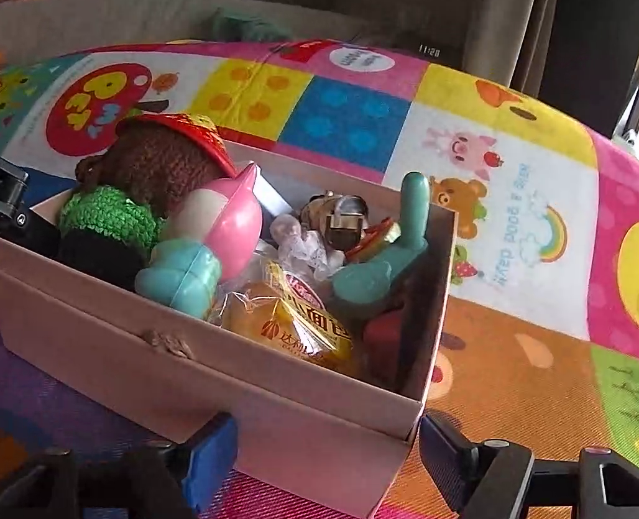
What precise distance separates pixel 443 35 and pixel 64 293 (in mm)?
1094

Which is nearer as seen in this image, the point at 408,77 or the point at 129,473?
the point at 129,473

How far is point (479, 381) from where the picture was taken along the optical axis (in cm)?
25.7

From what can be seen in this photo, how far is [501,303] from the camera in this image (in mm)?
343

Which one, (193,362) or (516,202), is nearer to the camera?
(193,362)

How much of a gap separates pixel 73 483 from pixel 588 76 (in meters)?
1.061

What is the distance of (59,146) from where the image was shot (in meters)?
0.417

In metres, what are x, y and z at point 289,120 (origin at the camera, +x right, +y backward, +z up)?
(-0.028, -0.420, 0.130)

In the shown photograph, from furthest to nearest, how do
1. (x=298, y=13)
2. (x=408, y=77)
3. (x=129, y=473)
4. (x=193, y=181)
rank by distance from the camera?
(x=298, y=13)
(x=408, y=77)
(x=193, y=181)
(x=129, y=473)

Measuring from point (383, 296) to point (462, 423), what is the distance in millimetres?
80

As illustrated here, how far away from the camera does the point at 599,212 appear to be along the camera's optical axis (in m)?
0.382

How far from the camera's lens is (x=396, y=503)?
0.175 meters

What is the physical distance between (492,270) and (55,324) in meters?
0.317

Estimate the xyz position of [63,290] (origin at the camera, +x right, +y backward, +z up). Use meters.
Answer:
(-0.101, -0.163, -0.010)

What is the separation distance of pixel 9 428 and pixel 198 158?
15.5cm

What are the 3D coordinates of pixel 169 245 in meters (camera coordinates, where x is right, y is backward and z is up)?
(-0.054, -0.162, 0.006)

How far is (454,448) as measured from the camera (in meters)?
0.098

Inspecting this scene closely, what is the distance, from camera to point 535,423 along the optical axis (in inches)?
9.17

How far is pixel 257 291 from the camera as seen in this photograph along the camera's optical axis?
0.594 ft

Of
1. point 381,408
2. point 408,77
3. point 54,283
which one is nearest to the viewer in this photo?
point 381,408

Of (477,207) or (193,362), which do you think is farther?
(477,207)

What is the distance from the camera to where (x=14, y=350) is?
0.643ft
